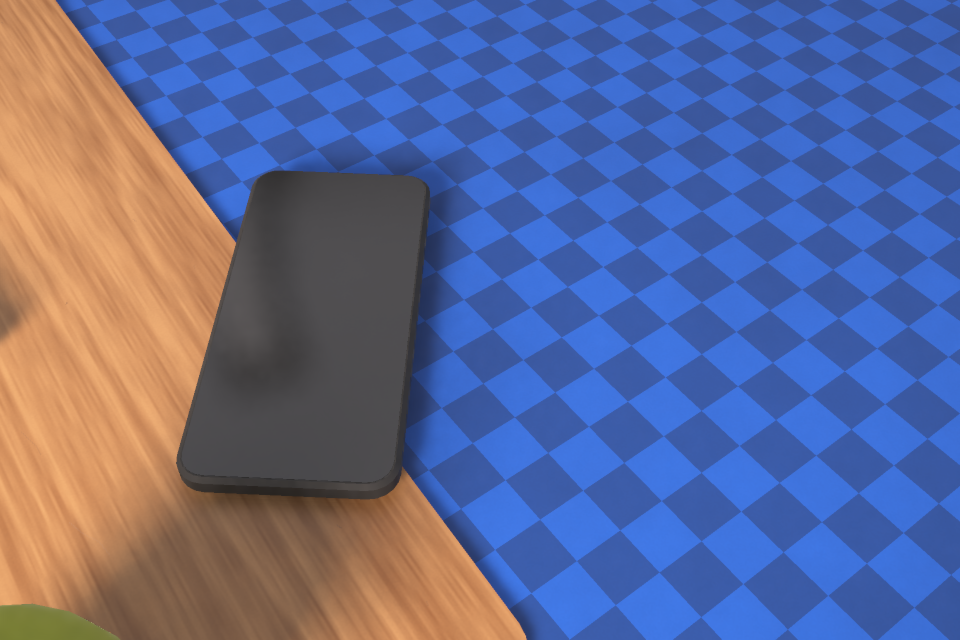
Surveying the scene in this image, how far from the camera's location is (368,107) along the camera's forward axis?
449mm

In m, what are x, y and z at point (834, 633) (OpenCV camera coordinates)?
(0.102, 0.090, 0.294)

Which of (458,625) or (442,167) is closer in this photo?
(458,625)

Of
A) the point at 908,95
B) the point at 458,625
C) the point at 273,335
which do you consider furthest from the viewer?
the point at 908,95

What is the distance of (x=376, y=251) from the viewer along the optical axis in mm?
376

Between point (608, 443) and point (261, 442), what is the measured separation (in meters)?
0.11

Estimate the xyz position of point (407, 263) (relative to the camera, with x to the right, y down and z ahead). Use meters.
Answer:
(-0.026, -0.021, 0.372)

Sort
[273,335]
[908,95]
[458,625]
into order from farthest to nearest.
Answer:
[908,95], [273,335], [458,625]

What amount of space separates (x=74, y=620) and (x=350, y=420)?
111 millimetres

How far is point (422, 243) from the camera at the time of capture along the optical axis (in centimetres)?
38.1

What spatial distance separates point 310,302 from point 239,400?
4.7 centimetres

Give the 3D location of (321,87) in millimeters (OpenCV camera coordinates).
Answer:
(-71, -104, 458)

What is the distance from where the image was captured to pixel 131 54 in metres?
0.47

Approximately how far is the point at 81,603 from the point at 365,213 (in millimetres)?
171

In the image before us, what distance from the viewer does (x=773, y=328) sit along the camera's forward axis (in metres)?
0.37

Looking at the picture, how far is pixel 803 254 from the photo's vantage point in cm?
39.4

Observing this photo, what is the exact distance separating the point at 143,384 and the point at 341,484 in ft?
0.28

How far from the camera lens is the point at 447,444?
13.15 inches

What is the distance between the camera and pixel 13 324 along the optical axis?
361mm

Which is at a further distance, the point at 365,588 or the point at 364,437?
the point at 364,437

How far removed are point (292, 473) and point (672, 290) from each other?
0.16 meters

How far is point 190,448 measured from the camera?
12.55 inches

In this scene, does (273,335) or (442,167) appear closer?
(273,335)
